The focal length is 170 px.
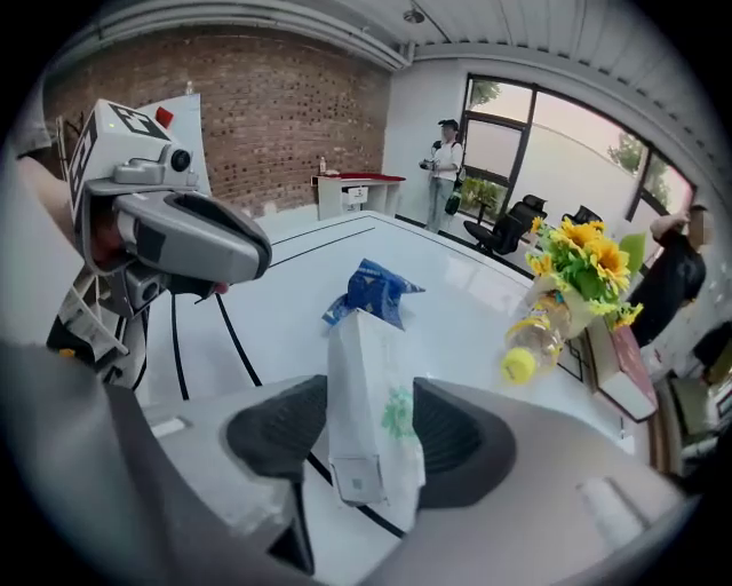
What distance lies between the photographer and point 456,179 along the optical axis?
171.6 centimetres

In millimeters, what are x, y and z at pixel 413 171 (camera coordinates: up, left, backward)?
(1933, -721, -2388)

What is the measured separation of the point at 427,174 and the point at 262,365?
3041mm

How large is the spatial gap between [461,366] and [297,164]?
7.806ft

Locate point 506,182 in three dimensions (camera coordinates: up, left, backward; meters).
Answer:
(1.533, -1.931, -1.794)

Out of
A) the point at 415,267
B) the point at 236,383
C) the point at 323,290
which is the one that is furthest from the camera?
the point at 415,267

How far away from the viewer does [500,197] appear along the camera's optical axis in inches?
76.85

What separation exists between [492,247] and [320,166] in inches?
88.04

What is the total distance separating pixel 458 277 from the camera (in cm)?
29.6

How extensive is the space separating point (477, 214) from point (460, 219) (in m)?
0.347

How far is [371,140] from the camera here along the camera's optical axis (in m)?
2.153

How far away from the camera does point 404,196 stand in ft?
8.840

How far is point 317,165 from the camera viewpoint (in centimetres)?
185.8

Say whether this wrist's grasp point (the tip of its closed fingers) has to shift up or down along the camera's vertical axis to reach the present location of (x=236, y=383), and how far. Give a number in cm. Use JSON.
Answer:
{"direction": "down", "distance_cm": 3.6}

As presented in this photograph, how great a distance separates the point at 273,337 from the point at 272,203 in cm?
214.9

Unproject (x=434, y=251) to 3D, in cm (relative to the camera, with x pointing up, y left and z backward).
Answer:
(9.0, -14.5, -36.1)

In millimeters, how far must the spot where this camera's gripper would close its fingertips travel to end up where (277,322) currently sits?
134

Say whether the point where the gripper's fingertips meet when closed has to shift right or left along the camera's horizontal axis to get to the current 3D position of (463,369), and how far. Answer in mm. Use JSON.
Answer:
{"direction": "right", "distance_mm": 113}

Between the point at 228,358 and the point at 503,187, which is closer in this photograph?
the point at 228,358

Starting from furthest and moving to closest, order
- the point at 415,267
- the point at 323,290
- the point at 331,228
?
the point at 331,228, the point at 415,267, the point at 323,290

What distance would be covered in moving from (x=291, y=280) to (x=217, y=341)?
5.10 inches

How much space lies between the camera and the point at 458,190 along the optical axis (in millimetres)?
1862

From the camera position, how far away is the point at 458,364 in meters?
0.172

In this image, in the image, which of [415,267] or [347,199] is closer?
[415,267]

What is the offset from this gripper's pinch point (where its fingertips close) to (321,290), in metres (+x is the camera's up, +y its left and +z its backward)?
(0.055, 0.059, -0.133)

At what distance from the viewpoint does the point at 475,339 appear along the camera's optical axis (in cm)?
20.0

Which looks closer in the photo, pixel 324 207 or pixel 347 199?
pixel 347 199
